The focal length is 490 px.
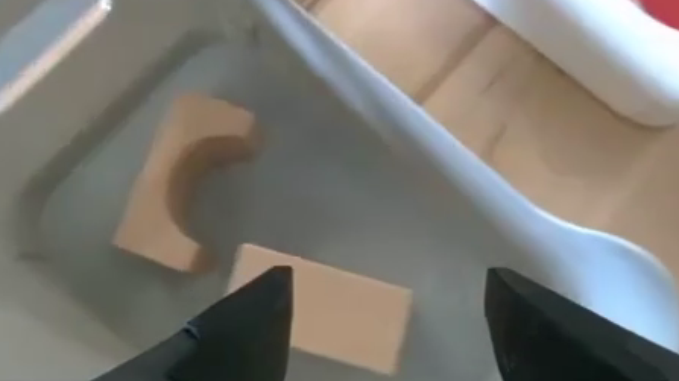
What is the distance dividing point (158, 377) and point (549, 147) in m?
0.189

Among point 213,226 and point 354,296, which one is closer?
point 354,296

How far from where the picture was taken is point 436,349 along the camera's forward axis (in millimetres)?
190

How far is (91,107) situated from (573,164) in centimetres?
19.5

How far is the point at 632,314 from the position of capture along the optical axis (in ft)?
0.411

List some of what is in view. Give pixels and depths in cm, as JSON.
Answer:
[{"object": "slab", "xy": [333, 311], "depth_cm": 16.7}]

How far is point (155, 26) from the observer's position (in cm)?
18.6

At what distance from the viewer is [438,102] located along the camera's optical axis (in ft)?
0.698

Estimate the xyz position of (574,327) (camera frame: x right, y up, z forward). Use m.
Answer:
(0.037, -0.021, 0.075)

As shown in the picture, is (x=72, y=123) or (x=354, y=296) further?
(x=72, y=123)

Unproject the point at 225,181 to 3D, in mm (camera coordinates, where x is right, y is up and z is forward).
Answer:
(-47, 4, 205)

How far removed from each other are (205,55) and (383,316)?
132 millimetres

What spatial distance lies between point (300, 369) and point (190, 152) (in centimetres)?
9.3

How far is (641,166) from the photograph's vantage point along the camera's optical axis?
0.204 metres

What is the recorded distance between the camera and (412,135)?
17.3 cm

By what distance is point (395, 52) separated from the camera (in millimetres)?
218

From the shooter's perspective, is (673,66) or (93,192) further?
(93,192)

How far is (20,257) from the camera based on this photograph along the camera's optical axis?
19.1 centimetres
